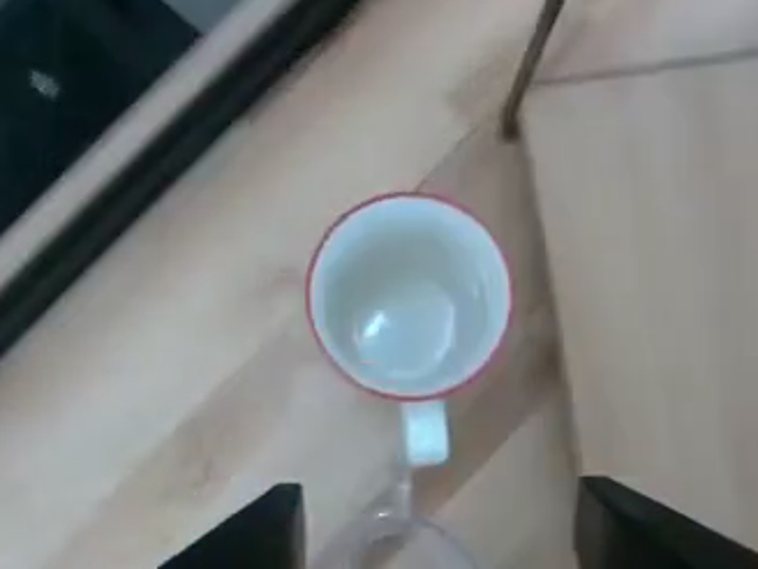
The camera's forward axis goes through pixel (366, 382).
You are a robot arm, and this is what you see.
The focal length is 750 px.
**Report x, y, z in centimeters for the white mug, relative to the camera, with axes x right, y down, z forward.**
(1.7, -4.6, 30.6)

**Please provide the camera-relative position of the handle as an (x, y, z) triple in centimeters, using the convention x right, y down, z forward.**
(2.3, 1.4, 30.7)

